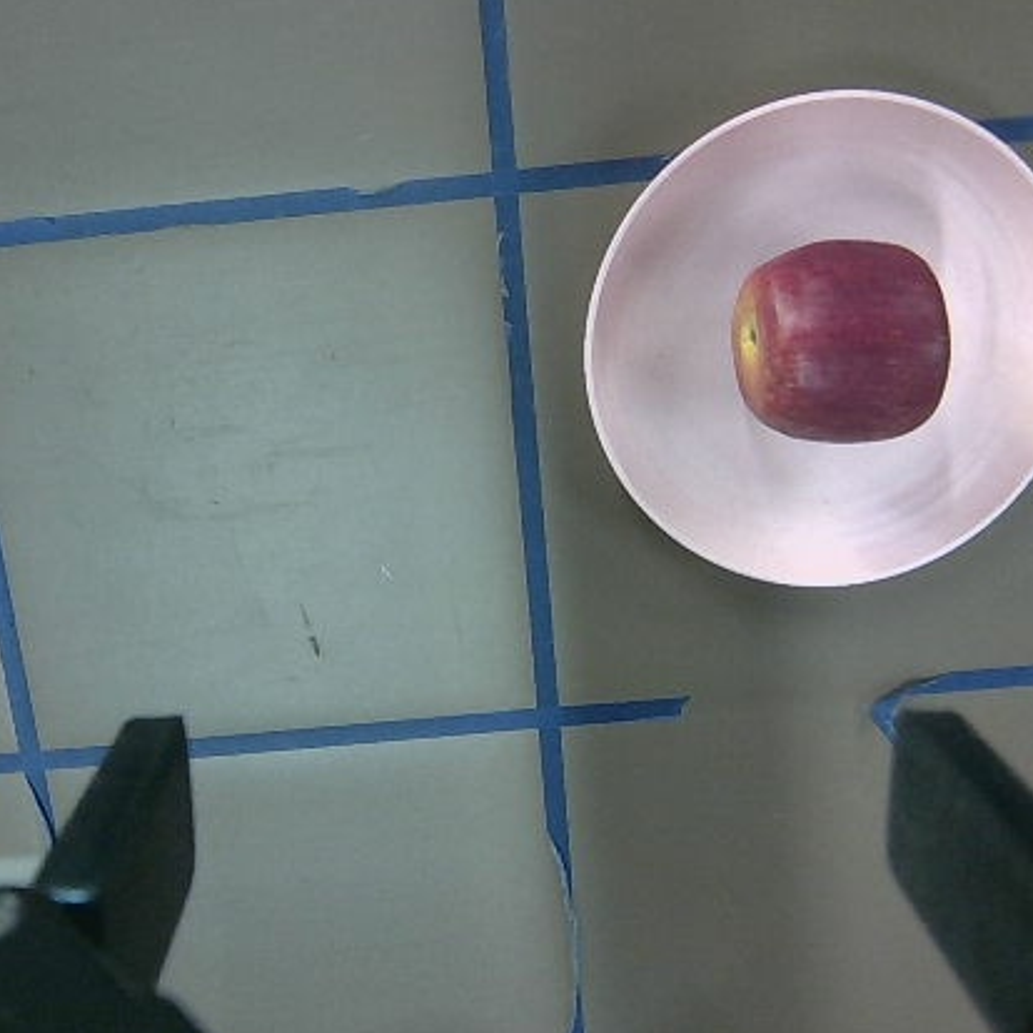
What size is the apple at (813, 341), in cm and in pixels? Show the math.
Real size: about 7.5 cm
Opposite edges: (734, 341), (949, 341)
Size in pixels = 949 - 734 = 215 px
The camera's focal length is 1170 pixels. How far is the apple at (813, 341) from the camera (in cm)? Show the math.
Depth = focal length * real size / size in pixels = 1170 * 7.5 / 215 = 40.8 cm
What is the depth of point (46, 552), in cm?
51.0
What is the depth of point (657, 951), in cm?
55.2
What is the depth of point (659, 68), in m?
0.461
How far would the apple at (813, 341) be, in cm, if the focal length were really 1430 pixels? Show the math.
Depth = focal length * real size / size in pixels = 1430 * 7.5 / 215 = 49.9 cm
